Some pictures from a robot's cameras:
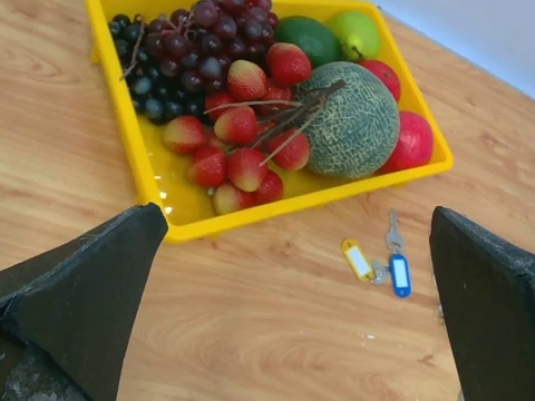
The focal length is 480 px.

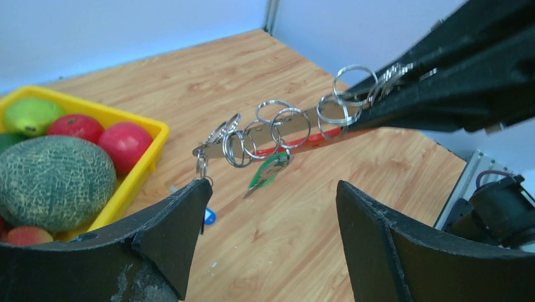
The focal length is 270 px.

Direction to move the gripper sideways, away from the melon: right.
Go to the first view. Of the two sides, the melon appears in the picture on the right.
